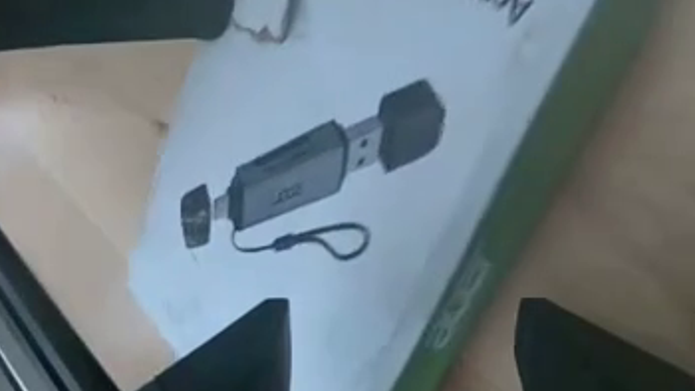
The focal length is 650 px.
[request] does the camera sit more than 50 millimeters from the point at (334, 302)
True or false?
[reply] true
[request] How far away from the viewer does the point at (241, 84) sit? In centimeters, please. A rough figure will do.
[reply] 13
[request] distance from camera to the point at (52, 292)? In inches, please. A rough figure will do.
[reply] 9
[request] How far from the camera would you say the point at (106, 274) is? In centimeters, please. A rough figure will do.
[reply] 21
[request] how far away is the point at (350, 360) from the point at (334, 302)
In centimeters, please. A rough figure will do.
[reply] 1
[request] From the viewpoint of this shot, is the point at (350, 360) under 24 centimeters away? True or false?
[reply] true
